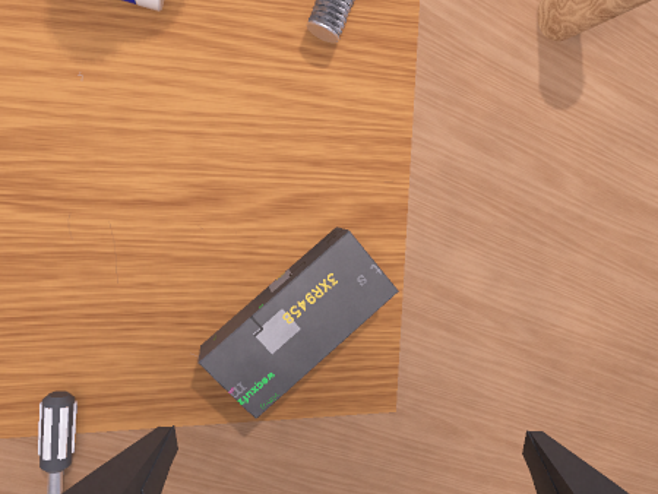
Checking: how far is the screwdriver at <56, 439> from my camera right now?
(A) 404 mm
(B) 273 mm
(B) 273 mm
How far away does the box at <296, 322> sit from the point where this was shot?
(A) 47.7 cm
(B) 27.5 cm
(B) 27.5 cm
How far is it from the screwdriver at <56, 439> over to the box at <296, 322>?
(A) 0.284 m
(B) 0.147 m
(B) 0.147 m
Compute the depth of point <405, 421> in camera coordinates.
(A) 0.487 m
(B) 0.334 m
(B) 0.334 m
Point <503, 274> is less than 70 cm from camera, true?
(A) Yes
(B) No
(A) Yes
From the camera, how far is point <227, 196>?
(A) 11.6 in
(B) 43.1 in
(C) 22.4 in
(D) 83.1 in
(A) 11.6 in
